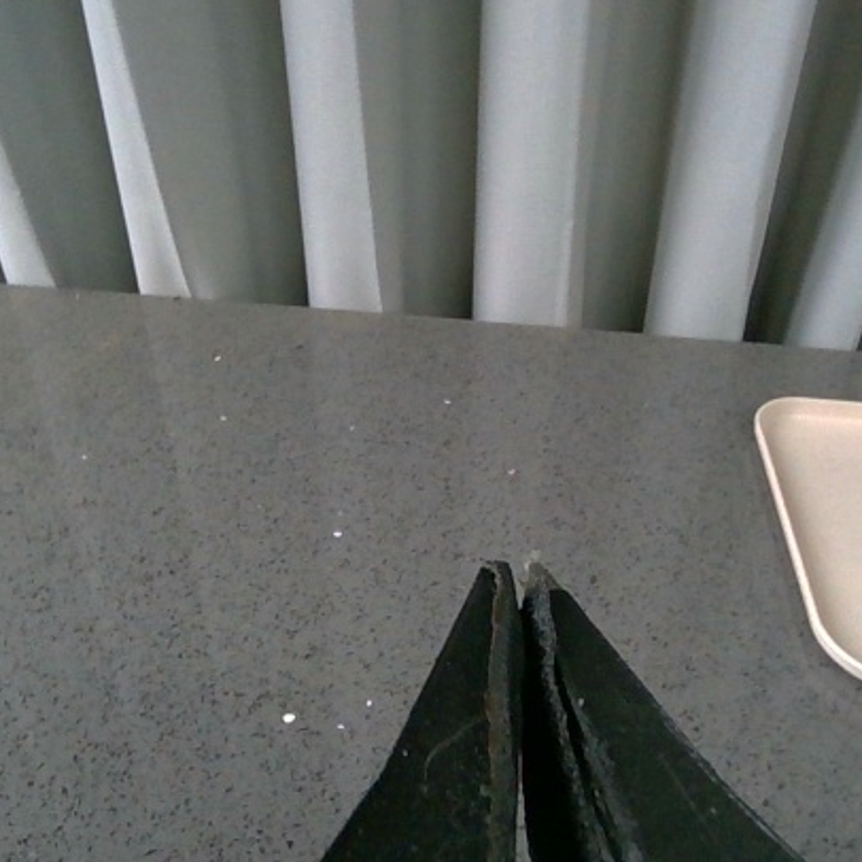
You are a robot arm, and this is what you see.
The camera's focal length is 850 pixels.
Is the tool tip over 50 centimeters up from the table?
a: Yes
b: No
b

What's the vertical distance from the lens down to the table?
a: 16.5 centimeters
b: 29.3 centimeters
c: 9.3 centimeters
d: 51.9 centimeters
b

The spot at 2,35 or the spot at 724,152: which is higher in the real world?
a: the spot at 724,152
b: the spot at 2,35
b

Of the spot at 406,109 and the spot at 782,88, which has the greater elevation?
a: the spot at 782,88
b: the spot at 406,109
a

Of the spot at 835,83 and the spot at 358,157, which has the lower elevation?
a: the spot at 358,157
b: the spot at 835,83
a

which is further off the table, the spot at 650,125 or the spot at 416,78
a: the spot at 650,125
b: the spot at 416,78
b

